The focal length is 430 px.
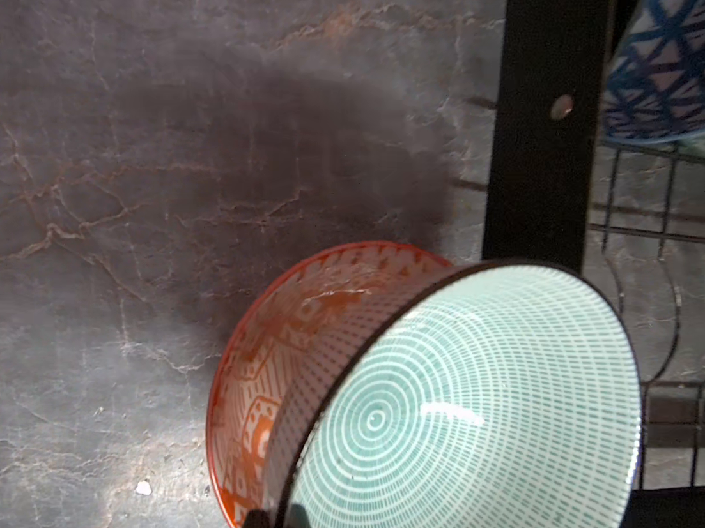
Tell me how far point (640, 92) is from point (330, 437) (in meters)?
0.209

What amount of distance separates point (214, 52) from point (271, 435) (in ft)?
0.513

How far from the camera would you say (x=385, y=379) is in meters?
0.144

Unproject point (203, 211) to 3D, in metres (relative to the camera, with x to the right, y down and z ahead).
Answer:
(-0.066, -0.021, 0.181)

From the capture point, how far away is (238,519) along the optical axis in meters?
0.129

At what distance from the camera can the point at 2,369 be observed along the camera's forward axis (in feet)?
0.491

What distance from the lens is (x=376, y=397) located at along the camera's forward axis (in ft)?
0.476

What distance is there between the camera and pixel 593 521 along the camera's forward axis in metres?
0.140

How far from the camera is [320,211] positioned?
7.95 inches

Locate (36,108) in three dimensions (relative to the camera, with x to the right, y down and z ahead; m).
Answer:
(-0.126, -0.058, 0.155)

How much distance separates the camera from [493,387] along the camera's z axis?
0.148 metres

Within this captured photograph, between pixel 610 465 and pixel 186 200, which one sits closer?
pixel 610 465

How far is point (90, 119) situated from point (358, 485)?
16.7cm

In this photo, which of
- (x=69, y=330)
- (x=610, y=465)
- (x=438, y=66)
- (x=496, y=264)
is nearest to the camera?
(x=496, y=264)

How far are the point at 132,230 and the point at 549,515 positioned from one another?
0.177 meters

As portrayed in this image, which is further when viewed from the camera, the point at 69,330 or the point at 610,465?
the point at 69,330

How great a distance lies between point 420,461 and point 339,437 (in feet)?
0.105

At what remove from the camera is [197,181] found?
18.0 centimetres

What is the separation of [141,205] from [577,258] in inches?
6.47

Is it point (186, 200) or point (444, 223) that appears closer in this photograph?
point (186, 200)

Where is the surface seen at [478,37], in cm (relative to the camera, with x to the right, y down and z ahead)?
(5.9, -10.4, 23.4)

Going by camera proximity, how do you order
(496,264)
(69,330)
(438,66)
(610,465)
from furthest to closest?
1. (438,66)
2. (69,330)
3. (610,465)
4. (496,264)

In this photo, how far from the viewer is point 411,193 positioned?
22.0 cm
